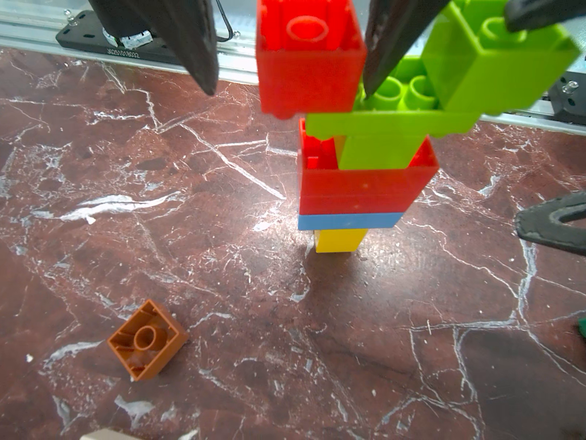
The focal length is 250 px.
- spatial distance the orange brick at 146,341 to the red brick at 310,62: 17.3 cm.
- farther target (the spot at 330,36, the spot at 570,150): The spot at 570,150.
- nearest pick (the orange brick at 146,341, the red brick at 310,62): The red brick.
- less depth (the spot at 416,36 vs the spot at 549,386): The spot at 416,36.
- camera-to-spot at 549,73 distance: 7.7 cm.
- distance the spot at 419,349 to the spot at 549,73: 15.7 cm.
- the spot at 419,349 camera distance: 17.0 cm.
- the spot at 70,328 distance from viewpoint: 17.6 cm.
